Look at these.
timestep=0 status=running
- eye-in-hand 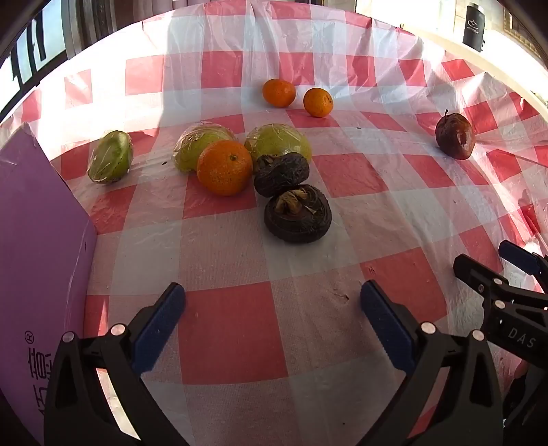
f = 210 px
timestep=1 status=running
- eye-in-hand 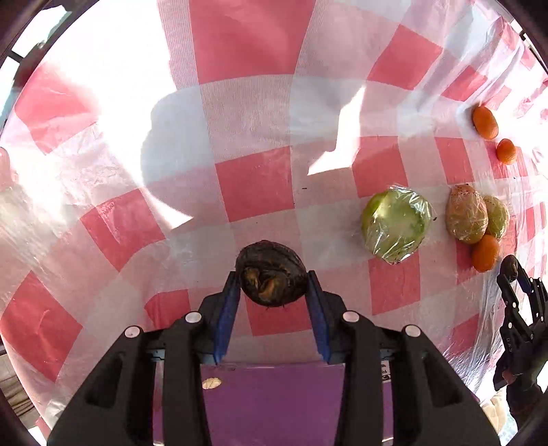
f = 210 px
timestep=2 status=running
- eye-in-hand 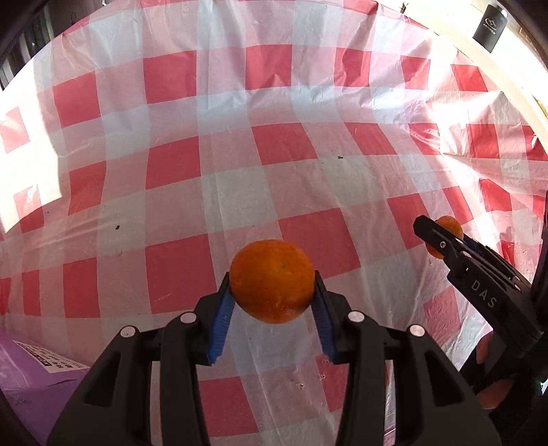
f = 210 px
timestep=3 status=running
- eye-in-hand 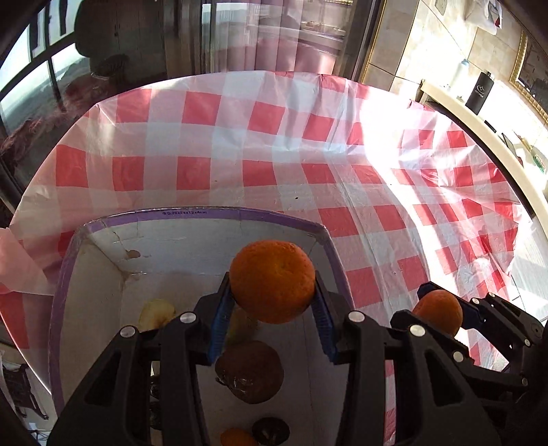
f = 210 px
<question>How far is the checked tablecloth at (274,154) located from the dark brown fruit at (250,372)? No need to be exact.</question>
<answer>roughly 35 cm</answer>
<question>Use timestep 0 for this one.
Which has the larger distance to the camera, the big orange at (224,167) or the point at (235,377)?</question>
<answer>the big orange at (224,167)</answer>
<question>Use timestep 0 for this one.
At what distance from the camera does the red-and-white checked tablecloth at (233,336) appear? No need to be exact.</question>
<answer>roughly 10 cm</answer>
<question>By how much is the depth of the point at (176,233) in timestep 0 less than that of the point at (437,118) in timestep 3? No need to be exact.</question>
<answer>24 cm</answer>
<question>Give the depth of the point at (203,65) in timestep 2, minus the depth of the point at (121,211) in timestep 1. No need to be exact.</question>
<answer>3 cm</answer>
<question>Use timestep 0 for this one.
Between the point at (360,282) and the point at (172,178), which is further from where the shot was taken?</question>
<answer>the point at (172,178)</answer>
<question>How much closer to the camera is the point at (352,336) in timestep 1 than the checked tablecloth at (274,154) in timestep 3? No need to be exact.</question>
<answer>31 cm</answer>
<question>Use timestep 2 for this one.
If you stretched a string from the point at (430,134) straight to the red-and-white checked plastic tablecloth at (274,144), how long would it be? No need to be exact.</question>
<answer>roughly 25 cm</answer>
